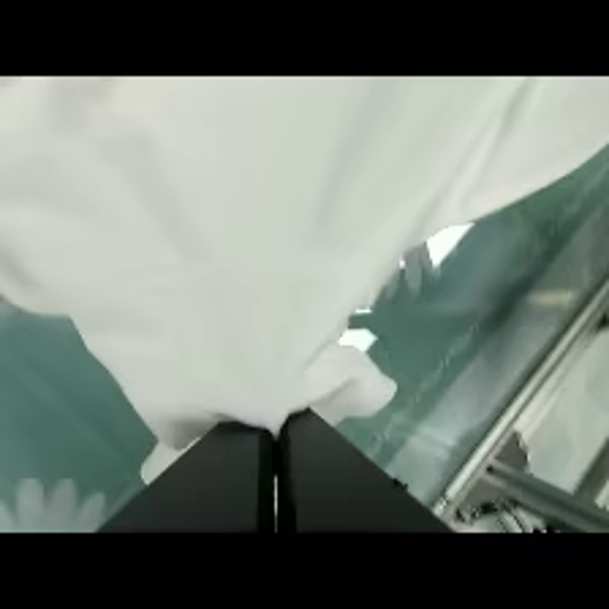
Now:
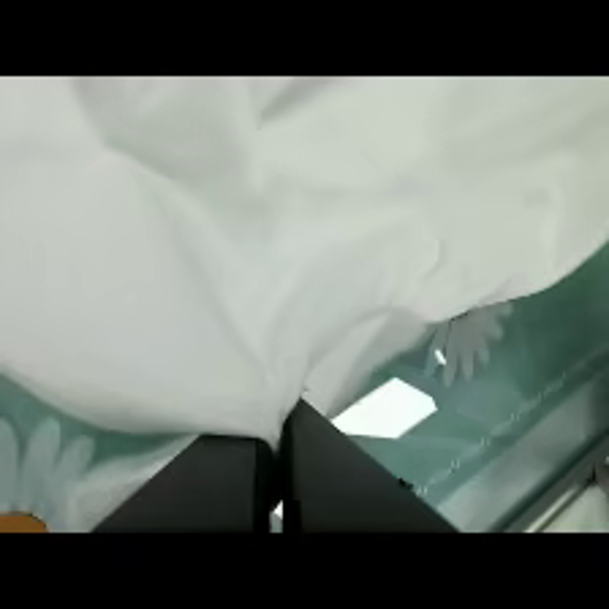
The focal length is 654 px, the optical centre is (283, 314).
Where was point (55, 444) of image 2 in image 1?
[40, 494]
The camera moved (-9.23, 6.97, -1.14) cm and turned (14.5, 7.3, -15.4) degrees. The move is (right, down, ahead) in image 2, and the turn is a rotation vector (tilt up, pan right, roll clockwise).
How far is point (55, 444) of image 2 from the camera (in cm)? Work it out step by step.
In image 1: (40, 494)
Lens distortion: small
With the camera's turn undone = (40, 494) rotated by (-14.5, -7.3, 15.4) degrees = (-162, 607)
Parallax in x = -162 - 55 = -217 px
Pixels from centre = -162 - 283 = -445 px
Depth = (focal length * move right - pixels from centre * move ahead) / parallax = (654 * (-9.23) - (-445) * (-1.14)) / (-217) = (-6036.42 - 507.3) / (-217) = -6543.72 / (-217) = 30.2 cm
